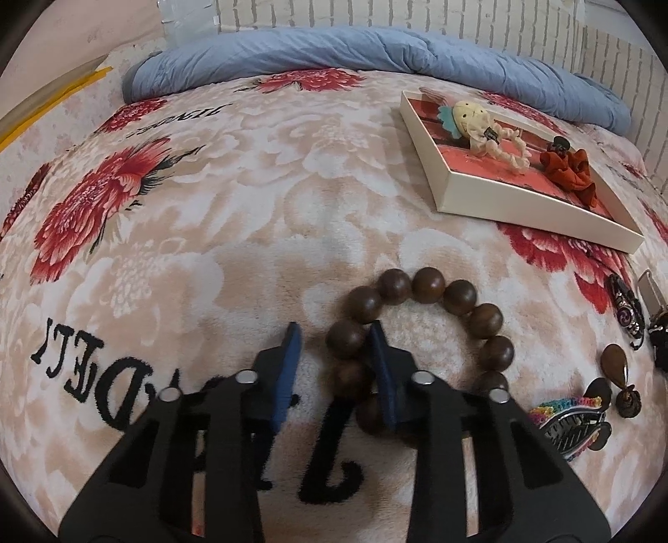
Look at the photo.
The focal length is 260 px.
need distance the spot at pixel (307,58) to the spot at pixel (403,170)
Use cm. 59.2
the depth at the spot at pixel (168,265), in cm? 14.8
Let me know the depth of the spot at pixel (231,112). Use cm. 34.0
Check whether the distance from the camera to the spot at pixel (403,170) exceeds 10 centimeters. Yes.
Need to know how much deeper the spot at pixel (326,324) is than the spot at pixel (378,365). Use cm. 3.5
i need the depth for the spot at pixel (307,58)
Use cm. 53.4
The spot at pixel (231,270): more than 6 centimeters from the lens or not? Yes.
